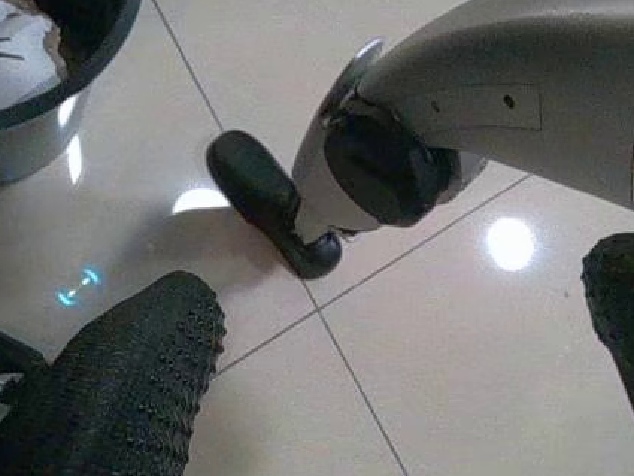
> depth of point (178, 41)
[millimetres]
613 millimetres
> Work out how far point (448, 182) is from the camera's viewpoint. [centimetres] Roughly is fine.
31 centimetres
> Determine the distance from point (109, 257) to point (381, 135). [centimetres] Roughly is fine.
37 centimetres
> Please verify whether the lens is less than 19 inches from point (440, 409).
nope
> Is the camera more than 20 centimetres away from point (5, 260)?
yep
